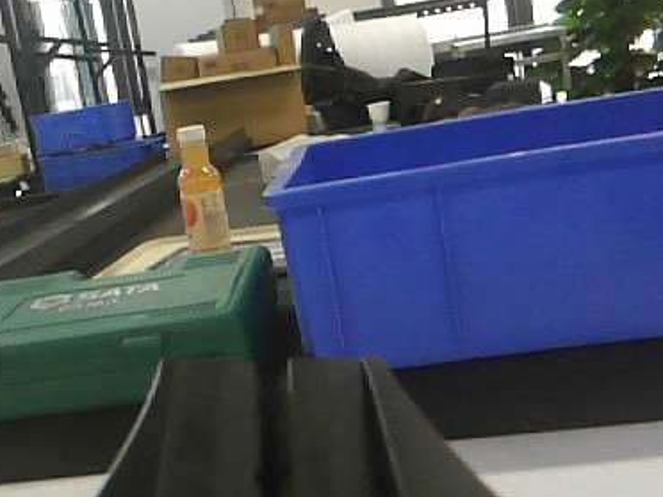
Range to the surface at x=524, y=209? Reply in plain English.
The surface at x=524, y=209 lies at roughly 73.5 cm from the camera.

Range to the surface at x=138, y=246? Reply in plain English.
The surface at x=138, y=246 lies at roughly 139.4 cm from the camera.

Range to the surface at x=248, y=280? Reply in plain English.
The surface at x=248, y=280 lies at roughly 87.4 cm from the camera.

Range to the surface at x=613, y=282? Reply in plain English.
The surface at x=613, y=282 lies at roughly 74.7 cm from the camera.

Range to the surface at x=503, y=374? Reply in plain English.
The surface at x=503, y=374 lies at roughly 76.5 cm from the camera.

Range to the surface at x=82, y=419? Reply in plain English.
The surface at x=82, y=419 lies at roughly 80.1 cm from the camera.

